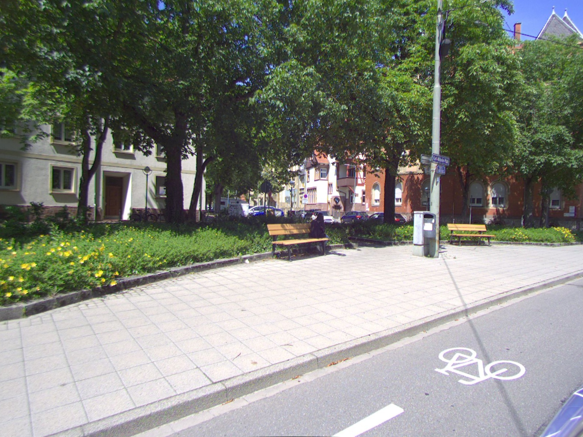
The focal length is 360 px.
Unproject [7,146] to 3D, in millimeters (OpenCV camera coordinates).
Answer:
(-16312, -3994, 20937)

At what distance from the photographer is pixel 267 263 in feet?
26.7

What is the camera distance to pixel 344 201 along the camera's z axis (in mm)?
58143

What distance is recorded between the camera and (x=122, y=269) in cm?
595

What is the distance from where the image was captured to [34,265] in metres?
4.59

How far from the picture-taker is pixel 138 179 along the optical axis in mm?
26758

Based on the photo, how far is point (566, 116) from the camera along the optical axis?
19210mm

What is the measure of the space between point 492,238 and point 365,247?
25.0 feet

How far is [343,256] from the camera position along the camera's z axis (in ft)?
31.4

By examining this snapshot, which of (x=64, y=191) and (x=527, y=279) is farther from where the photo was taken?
(x=64, y=191)

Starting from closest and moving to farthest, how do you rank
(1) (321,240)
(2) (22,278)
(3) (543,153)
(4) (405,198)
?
(2) (22,278)
(1) (321,240)
(3) (543,153)
(4) (405,198)

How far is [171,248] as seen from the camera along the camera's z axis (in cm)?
689

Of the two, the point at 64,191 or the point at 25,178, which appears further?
the point at 64,191

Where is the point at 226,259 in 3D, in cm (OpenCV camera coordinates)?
(-139, 83, 777)

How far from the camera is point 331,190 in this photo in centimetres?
5994

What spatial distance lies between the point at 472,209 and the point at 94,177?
33.1 m

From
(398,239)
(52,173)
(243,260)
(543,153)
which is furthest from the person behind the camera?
(52,173)

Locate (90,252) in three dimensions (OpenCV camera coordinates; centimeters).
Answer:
(-291, 48, 527)

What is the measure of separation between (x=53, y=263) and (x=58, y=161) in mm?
22019

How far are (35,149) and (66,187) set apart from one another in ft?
9.38

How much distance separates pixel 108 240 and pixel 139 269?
1.00 meters

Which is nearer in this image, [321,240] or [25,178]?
[321,240]

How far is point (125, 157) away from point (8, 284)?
78.7 ft
